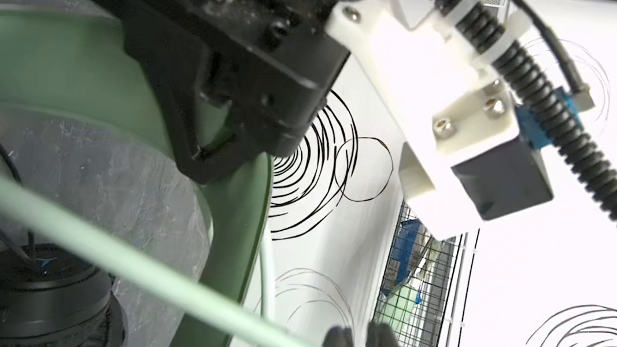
**Which word, left or right, makes 'the black headphones is not to the ___ of the gripper' true from the camera's view?**
right

**Would the black headphones get closer to the centre if the camera's view shifted right?**
no

